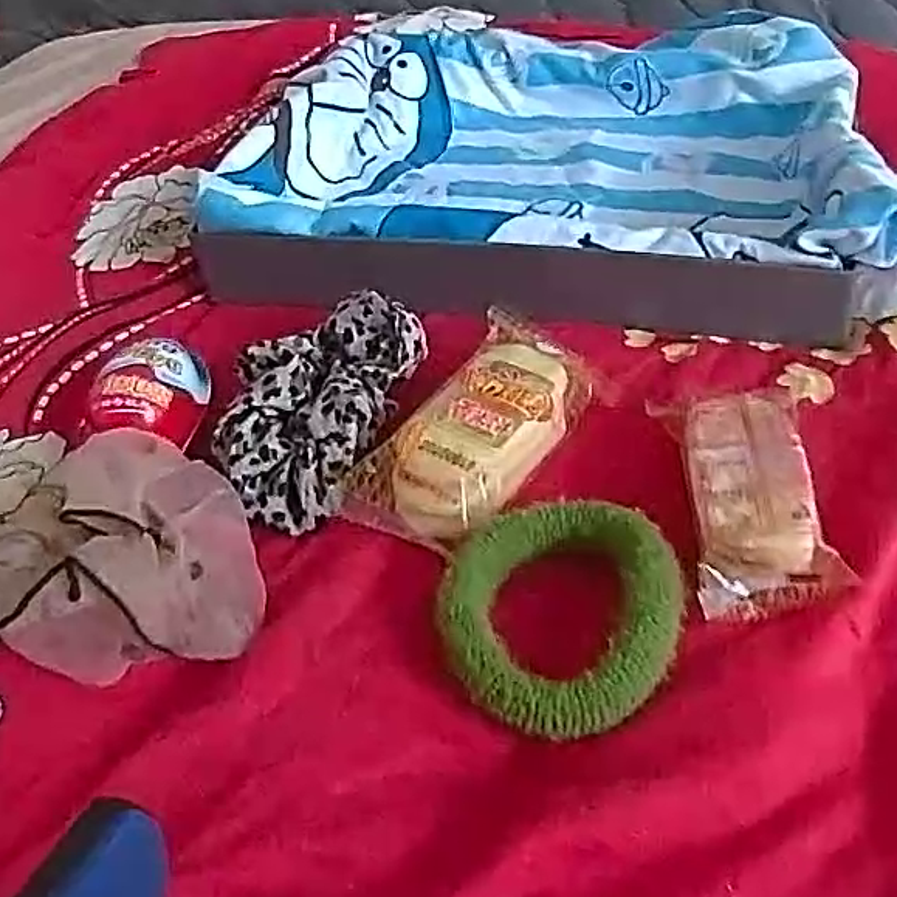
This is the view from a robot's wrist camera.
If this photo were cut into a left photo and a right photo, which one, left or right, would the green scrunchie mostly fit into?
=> Right
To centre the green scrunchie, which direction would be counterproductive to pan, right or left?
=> Left
